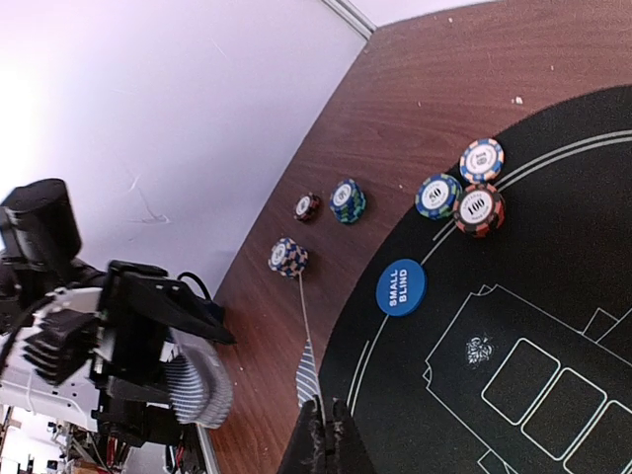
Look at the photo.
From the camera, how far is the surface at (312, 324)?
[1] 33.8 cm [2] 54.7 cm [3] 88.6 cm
[1] 33.8 cm
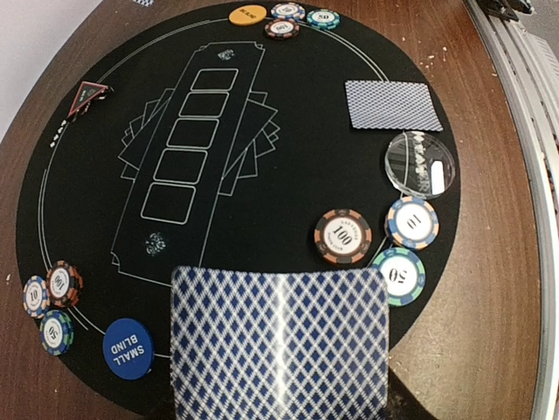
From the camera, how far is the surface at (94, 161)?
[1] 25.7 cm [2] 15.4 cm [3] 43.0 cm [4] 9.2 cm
[1] 25.7 cm
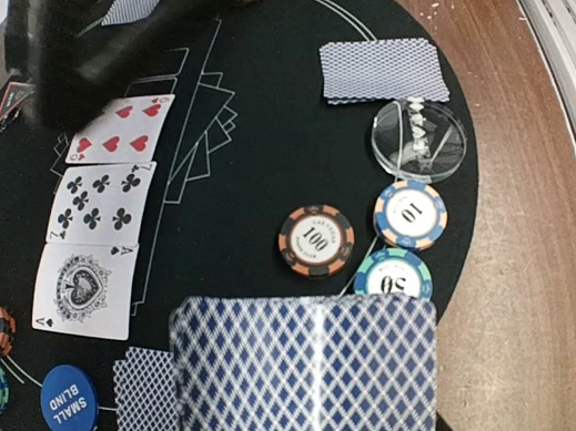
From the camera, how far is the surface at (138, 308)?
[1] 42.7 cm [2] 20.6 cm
[2] 20.6 cm
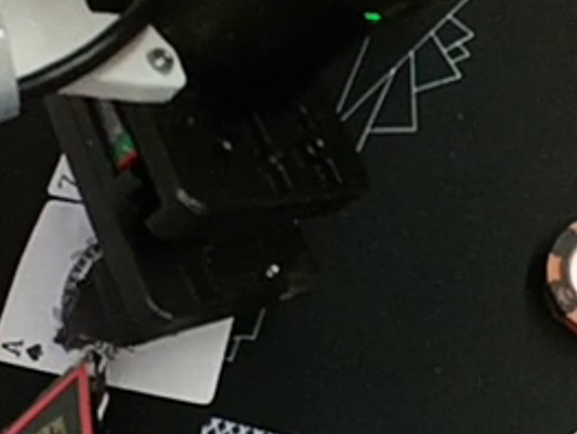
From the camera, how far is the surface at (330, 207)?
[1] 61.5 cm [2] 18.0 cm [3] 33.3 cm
[2] 18.0 cm
